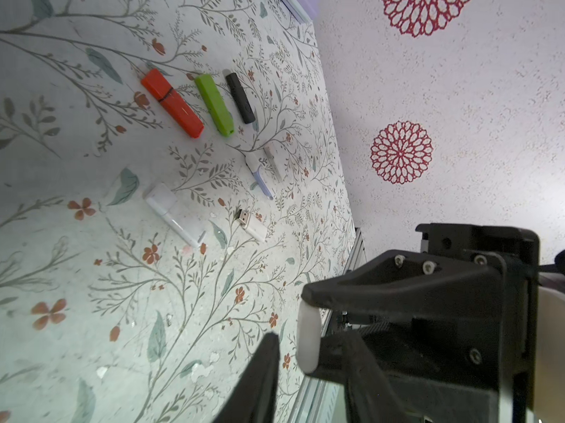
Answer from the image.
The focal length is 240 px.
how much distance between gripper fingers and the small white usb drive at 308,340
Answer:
I estimate 0.6 centimetres.
